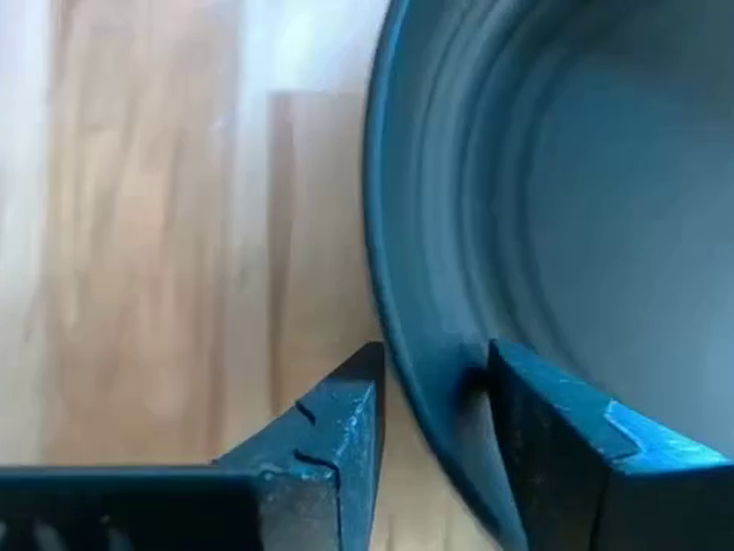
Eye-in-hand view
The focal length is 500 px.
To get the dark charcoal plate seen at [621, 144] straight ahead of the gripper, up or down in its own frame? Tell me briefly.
It's up in the gripper's frame.
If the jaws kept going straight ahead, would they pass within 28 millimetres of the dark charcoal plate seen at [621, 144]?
no
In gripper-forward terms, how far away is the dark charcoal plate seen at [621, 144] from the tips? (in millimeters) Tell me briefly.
Approx. 30 millimetres.
